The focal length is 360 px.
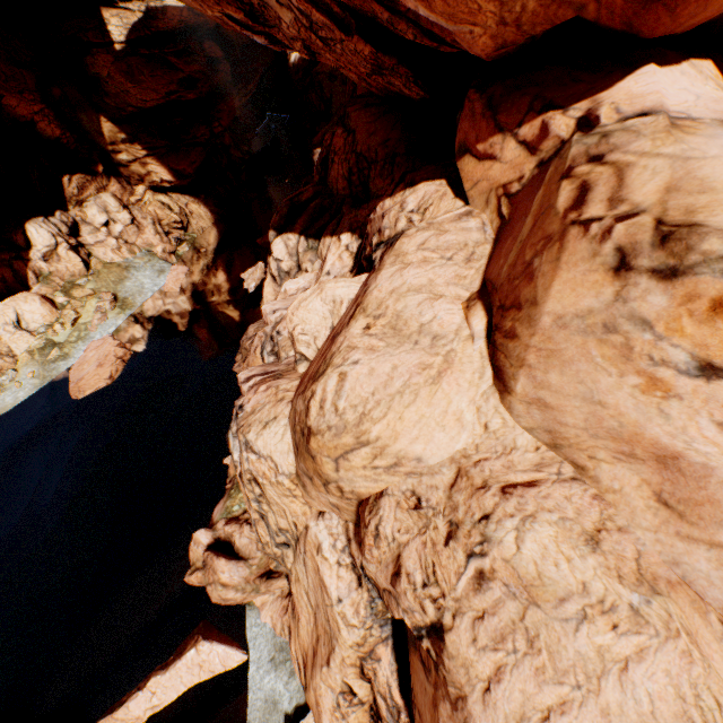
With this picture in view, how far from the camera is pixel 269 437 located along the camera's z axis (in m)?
8.91

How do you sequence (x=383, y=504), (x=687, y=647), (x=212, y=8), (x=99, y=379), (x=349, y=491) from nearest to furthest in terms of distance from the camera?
1. (x=687, y=647)
2. (x=383, y=504)
3. (x=349, y=491)
4. (x=212, y=8)
5. (x=99, y=379)

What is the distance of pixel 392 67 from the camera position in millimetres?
11273

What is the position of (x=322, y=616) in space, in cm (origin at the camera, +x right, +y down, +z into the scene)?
(-97, 632, 897)

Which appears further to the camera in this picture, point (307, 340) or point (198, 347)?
point (198, 347)

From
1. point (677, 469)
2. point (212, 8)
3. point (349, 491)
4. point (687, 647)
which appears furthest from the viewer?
point (212, 8)

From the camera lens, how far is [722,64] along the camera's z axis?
7480 mm

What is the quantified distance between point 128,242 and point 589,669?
3691cm

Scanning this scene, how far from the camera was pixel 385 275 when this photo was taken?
27.8 feet

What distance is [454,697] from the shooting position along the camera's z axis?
4.57 meters

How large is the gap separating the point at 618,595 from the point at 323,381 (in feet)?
17.4

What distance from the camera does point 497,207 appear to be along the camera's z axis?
27.2ft

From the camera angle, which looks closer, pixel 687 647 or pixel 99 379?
pixel 687 647

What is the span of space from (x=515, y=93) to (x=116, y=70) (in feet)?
102

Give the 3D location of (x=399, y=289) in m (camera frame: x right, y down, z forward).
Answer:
(0.84, -1.59, 8.00)

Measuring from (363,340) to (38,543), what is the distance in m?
18.7

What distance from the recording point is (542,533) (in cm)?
489

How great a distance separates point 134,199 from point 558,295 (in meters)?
36.0

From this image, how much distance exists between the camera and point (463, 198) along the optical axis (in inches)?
378

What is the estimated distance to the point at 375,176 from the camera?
15781 millimetres

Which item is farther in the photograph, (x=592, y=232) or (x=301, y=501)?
(x=301, y=501)

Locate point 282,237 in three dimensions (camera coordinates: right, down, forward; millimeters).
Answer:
(-3943, -6213, 18156)

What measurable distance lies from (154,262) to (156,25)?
55.4ft
